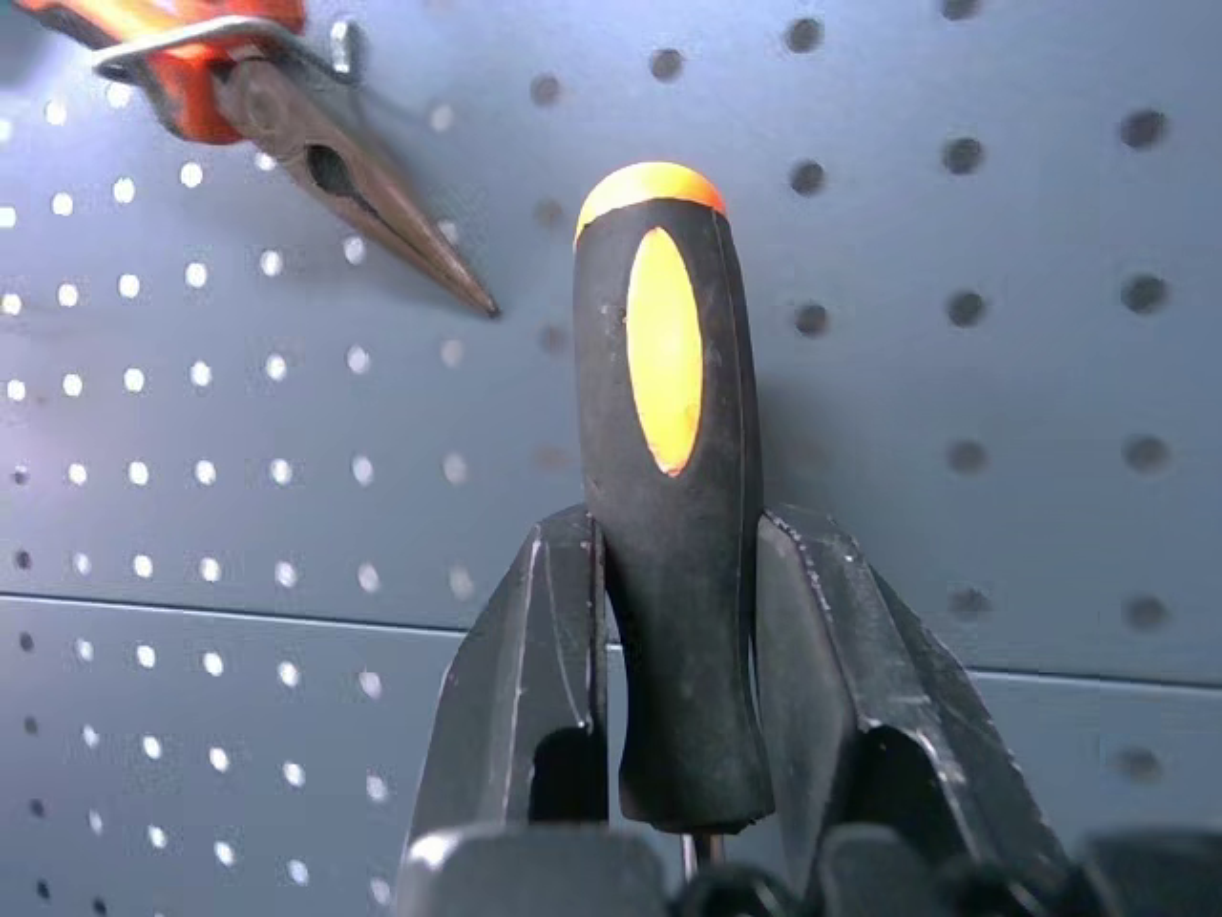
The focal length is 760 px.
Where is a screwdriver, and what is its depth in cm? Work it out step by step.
Location: (671, 478)
Endpoints: (586, 504), (761, 493)
Span in the image = sqrt((761 - 586)^2 + (504 - 493)^2) = 175 px
Real span ≈ 2.1 cm
Depth = focal length * real span / span in the image = 760 * 2.1 / 175 = 9.1 cm
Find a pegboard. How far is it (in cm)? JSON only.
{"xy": [993, 342], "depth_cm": 12.0}
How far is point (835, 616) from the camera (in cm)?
7.1
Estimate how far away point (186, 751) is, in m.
0.189
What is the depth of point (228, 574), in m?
0.180
